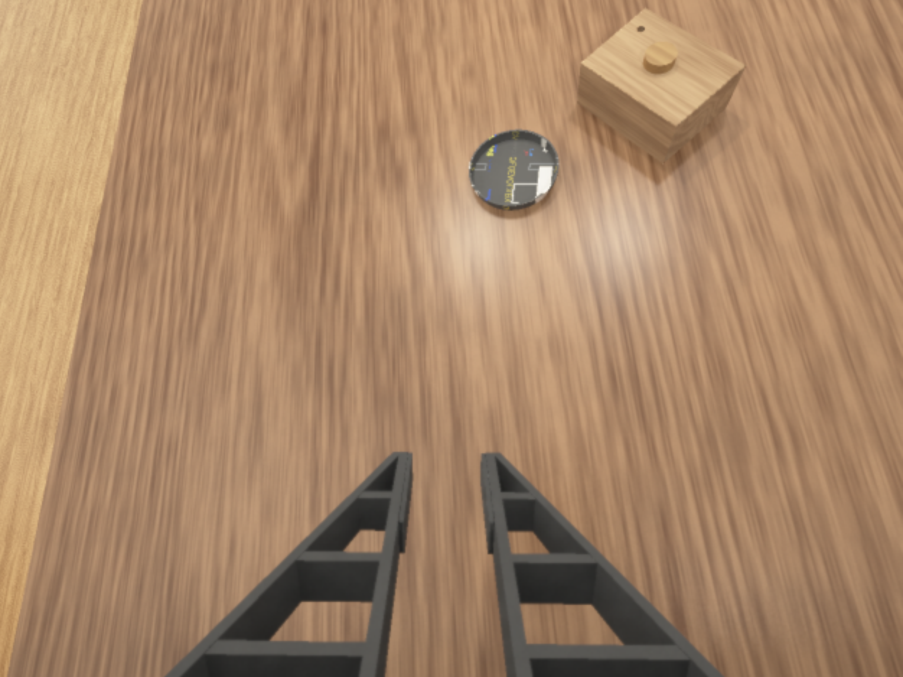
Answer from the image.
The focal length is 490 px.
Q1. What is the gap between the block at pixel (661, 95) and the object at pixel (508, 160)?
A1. Around 1.7 in

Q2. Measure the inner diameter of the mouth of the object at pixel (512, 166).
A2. Around 2.4 in

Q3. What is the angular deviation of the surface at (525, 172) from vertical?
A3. Around 90°

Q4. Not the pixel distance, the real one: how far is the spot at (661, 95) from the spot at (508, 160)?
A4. Around 4.2 in

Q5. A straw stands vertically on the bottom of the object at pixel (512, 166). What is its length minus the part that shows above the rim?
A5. Around 0.3 in

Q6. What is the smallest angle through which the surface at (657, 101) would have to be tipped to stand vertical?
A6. Around 89°

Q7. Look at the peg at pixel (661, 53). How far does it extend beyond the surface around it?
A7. Around 0.3 in

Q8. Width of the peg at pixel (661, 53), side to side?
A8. Around 0.8 in

